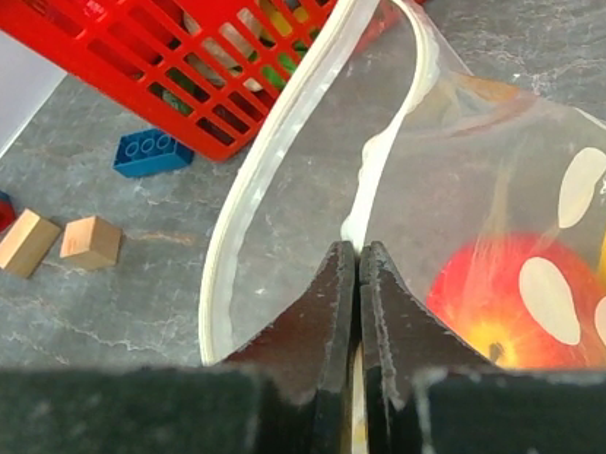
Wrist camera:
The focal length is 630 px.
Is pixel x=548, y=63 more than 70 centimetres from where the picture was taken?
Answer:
Nope
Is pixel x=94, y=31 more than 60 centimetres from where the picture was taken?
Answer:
Nope
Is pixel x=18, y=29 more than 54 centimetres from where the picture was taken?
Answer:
Nope
